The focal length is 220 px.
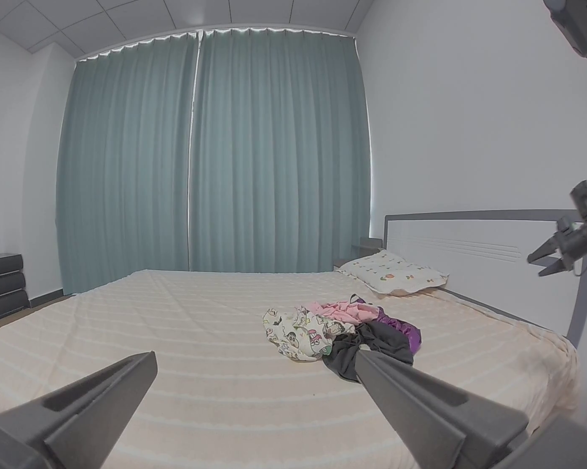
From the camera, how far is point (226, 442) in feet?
0.847

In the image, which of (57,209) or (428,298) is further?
(57,209)

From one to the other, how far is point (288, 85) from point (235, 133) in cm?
72.6

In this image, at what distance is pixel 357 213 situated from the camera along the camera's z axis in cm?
212.8

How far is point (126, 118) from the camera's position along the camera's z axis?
5.434 ft

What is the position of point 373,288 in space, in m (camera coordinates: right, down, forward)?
(0.445, 0.288, 1.164)

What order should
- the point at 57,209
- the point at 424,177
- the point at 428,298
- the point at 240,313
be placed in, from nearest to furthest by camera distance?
the point at 240,313 < the point at 428,298 < the point at 424,177 < the point at 57,209

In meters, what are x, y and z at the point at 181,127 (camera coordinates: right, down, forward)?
(-1.008, -1.026, 1.770)

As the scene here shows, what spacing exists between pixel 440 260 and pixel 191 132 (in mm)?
2171

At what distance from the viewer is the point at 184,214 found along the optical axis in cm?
181.5

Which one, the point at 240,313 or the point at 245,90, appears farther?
the point at 245,90

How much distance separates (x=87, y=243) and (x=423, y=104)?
318.4 cm

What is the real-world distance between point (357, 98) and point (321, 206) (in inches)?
47.16

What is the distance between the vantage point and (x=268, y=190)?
6.376ft

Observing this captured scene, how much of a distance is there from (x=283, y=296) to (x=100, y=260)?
201.1 centimetres

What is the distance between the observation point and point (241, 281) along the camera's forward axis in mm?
1360

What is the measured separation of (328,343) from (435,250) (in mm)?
1045

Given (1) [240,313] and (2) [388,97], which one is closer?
(1) [240,313]

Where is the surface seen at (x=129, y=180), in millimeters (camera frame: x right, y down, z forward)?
(-1541, -548, 1710)

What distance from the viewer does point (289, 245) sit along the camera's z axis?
200.2 centimetres

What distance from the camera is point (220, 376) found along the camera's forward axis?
0.437 metres

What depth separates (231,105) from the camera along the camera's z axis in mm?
1843

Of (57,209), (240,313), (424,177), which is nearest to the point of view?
(240,313)
